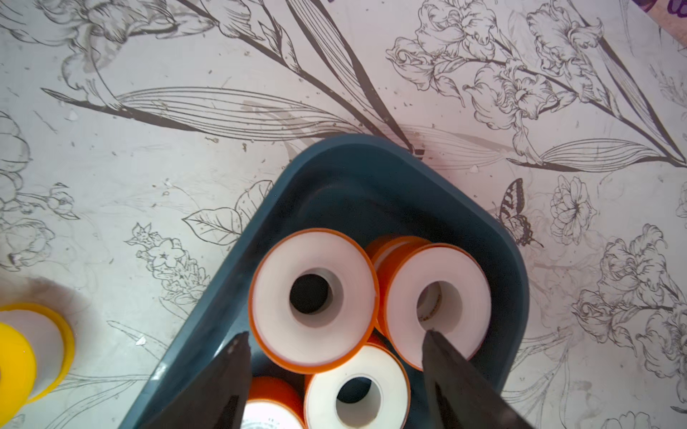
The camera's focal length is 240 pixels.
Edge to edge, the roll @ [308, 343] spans 7.2 centimetres.
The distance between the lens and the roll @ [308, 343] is 13.2 centimetres.
